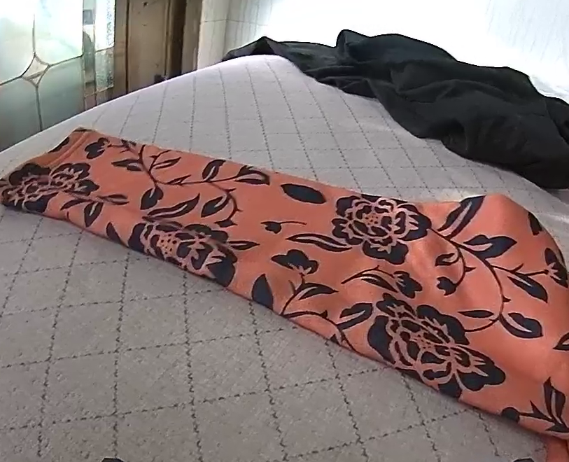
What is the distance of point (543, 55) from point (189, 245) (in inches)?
30.61

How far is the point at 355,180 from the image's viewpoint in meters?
0.372

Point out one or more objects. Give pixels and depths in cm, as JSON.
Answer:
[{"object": "black garment", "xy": [450, 102], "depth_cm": 44.6}]

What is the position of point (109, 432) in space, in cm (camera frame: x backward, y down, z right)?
(-15.5, 8.0, -7.5)

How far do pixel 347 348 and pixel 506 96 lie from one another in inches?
15.91

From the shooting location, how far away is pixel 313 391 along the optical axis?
18.8cm

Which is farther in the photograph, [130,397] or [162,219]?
[162,219]

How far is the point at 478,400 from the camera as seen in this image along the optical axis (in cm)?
17.8

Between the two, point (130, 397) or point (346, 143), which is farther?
point (346, 143)

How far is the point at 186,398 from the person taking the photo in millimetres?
175

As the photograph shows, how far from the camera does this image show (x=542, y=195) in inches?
17.05

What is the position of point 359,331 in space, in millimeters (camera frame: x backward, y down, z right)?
(-206, 49, 37)

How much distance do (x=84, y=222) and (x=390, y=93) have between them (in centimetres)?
39.0

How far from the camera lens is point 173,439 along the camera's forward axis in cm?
15.8

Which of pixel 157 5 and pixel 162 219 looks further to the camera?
pixel 157 5

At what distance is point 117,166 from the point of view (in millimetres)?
330

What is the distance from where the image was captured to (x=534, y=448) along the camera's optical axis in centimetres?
17.4

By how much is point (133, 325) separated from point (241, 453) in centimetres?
8.8
